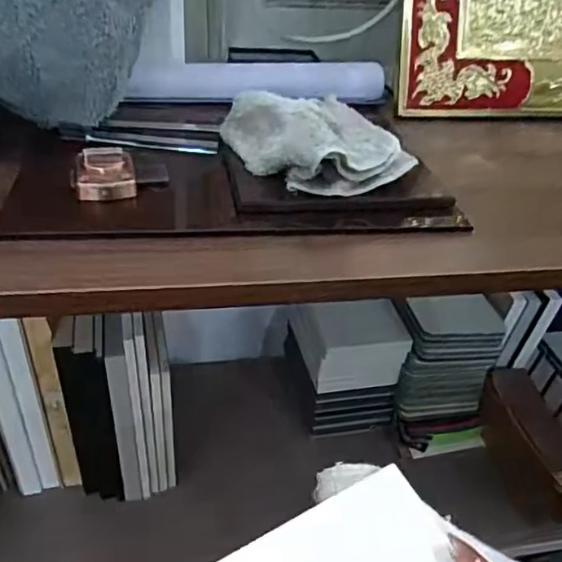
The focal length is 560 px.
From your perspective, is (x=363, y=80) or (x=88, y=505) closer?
(x=363, y=80)

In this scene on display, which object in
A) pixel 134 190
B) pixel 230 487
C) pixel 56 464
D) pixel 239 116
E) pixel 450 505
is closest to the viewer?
pixel 134 190

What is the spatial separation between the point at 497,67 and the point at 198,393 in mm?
510

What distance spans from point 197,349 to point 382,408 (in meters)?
0.268

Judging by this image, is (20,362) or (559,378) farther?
(559,378)

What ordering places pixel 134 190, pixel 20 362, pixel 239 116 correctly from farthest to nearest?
pixel 20 362, pixel 239 116, pixel 134 190

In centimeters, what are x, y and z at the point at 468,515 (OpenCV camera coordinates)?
(20.9, 26.2, 62.9)

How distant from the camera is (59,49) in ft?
1.240

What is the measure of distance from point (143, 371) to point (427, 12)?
409mm

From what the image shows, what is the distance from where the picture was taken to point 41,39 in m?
0.370

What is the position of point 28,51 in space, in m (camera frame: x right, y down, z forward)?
(-0.166, -0.151, 0.371)

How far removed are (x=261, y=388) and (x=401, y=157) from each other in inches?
17.68

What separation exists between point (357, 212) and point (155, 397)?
0.263 meters

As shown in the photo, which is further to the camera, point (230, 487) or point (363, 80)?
point (230, 487)

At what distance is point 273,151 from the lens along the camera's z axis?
1.234 feet

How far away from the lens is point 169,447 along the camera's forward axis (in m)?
0.570

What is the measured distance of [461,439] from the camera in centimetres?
64.3

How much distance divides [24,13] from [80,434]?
363 mm

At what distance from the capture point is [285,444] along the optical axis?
0.751m

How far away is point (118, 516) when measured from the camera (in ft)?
2.186

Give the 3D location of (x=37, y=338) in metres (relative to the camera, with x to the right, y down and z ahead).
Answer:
(-0.209, 0.049, 0.483)

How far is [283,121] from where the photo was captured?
394mm

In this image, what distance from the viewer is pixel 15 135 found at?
0.433 m
